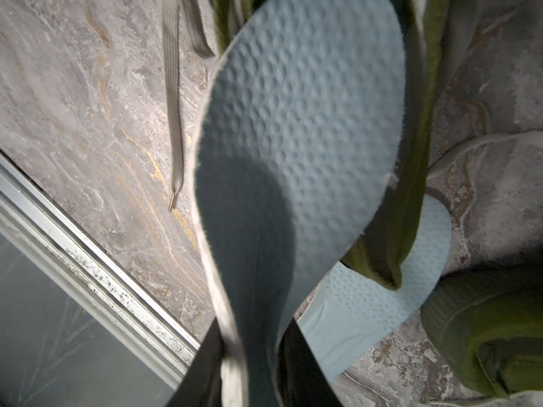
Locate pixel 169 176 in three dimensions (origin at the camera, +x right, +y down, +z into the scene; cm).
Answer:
(-9.4, -2.3, 20.1)

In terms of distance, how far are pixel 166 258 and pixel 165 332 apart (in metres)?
0.097

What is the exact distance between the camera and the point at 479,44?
0.482 feet

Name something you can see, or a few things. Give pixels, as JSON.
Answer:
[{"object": "pale blue dimpled insole", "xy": [292, 141]}]

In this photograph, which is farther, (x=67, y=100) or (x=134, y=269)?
(x=134, y=269)

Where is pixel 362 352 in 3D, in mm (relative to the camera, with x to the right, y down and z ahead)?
(86, 133, 228)

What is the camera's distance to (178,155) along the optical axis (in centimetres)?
19.4

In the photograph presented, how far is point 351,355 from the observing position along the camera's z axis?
0.232 m

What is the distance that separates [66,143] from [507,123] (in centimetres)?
35.3

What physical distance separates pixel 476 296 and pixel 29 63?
395 mm

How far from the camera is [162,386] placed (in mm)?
298

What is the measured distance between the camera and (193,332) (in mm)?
261

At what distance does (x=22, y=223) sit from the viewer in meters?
0.239

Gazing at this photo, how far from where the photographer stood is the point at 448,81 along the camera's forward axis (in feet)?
0.506

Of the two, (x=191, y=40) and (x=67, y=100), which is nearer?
(x=191, y=40)

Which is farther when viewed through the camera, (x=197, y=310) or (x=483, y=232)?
(x=197, y=310)

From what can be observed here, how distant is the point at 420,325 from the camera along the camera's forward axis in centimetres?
21.9

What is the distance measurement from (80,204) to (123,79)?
0.432ft
